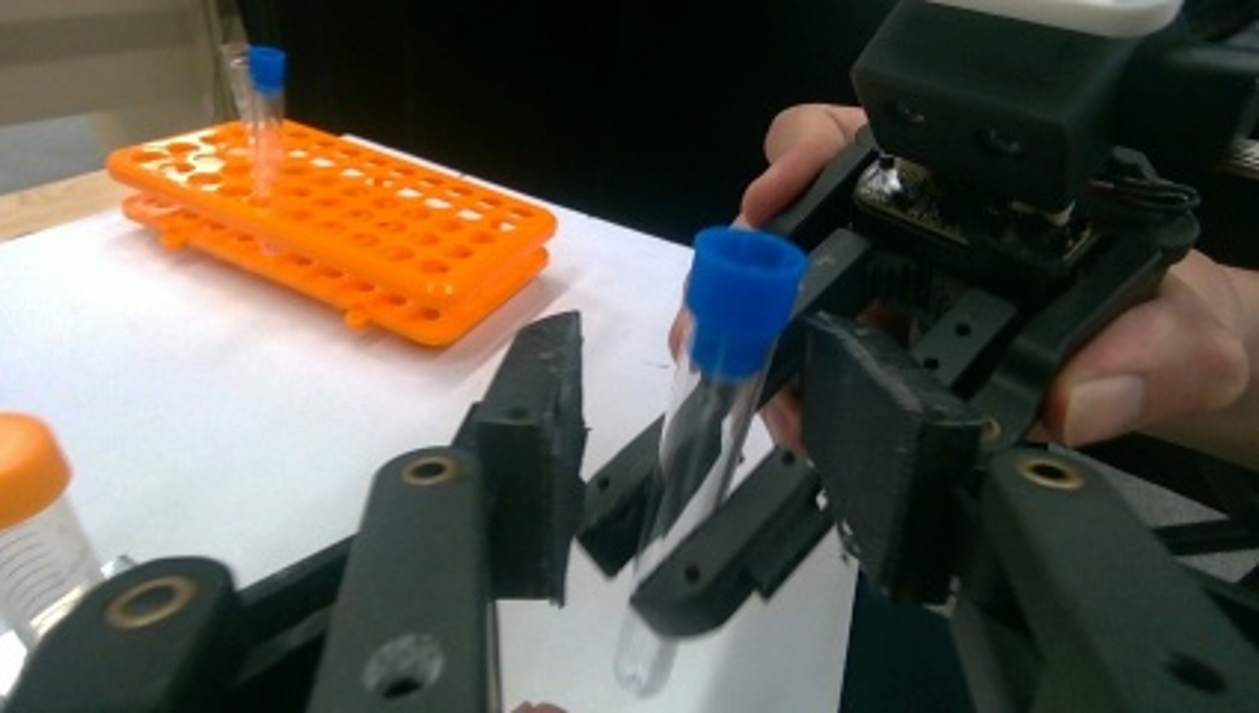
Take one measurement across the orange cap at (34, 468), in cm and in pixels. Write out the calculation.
Actual size ≈ 1.6 cm
Edges: (34, 420), (34, 512)
Size in pixels = 512 - 420 = 92 px
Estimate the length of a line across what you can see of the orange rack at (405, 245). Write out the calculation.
Actual size ≈ 24.9 cm
Edges: (112, 154), (518, 290)
Size in pixels = sqrt((518 - 112)^2 + (290 - 154)^2) = 428 px
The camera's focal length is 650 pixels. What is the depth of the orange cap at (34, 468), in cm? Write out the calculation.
Distance from the camera = focal length * actual size / size in pixels = 650 * 1.6 / 92 = 11.3 cm
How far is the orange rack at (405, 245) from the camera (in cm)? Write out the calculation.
Distance from the camera = focal length * actual size / size in pixels = 650 * 24.9 / 428 = 37.8 cm
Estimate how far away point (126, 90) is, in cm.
143.6
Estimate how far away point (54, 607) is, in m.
0.125
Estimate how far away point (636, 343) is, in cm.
39.0
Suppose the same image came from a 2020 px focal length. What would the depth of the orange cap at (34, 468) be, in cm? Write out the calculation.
Distance from the camera = focal length * actual size / size in pixels = 2020 * 1.6 / 92 = 35.1 cm
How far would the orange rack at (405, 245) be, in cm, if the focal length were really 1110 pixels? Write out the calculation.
Distance from the camera = focal length * actual size / size in pixels = 1110 * 24.9 / 428 = 64.6 cm
